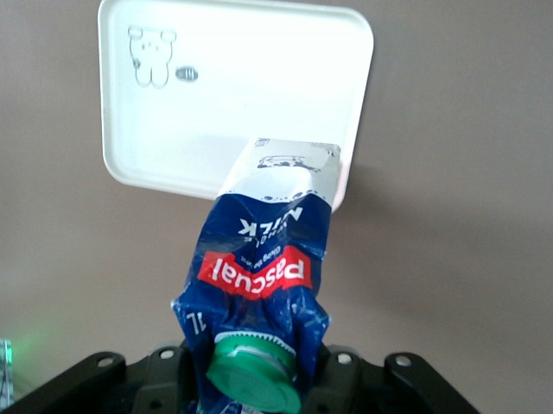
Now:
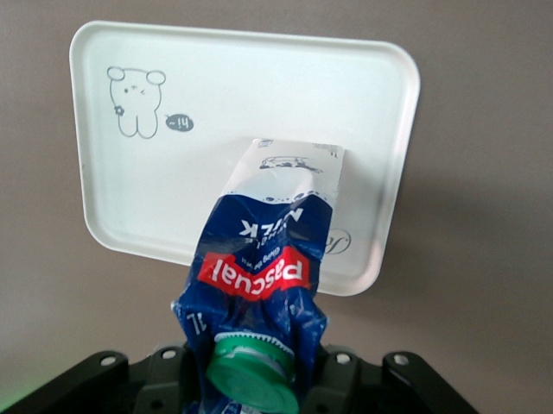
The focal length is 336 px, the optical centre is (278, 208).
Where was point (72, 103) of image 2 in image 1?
[96, 56]
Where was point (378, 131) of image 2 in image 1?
[343, 81]
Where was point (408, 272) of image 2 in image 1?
[367, 197]
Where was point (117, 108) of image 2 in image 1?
[134, 61]
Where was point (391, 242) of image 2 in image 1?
[354, 173]
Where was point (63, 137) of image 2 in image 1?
[87, 86]
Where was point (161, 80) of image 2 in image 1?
[172, 38]
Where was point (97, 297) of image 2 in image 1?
[109, 229]
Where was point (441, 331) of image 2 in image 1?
[393, 248]
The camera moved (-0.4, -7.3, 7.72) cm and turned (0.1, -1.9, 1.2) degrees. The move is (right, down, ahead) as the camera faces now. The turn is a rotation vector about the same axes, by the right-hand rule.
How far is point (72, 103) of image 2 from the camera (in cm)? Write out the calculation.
In image 1: (96, 56)
Lens distortion: small
Corrected for the turn = (96, 56) rotated by (-0.1, 1.9, -1.2) degrees = (107, 63)
Shift in y = 63 - 103 = -40 px
Pixels from centre = 63 - 208 = -145 px
Depth = (focal length * move down - pixels from centre * move ahead) / shift = (336 * (-7.3) - (-145) * 7.72) / (-40) = (-2452.8 - (-1119.4)) / (-40) = -1333.4 / (-40) = 33.3 cm
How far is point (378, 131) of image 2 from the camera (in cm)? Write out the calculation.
In image 1: (343, 81)
Lens distortion: small
Corrected for the turn = (343, 81) rotated by (-0.1, 1.9, -1.2) degrees = (352, 79)
Shift in y = 79 - 131 = -52 px
Pixels from centre = 79 - 208 = -129 px
Depth = (focal length * move down - pixels from centre * move ahead) / shift = (336 * (-7.3) - (-129) * 7.72) / (-52) = (-2452.8 - (-995.88)) / (-52) = -1456.92 / (-52) = 28.0 cm
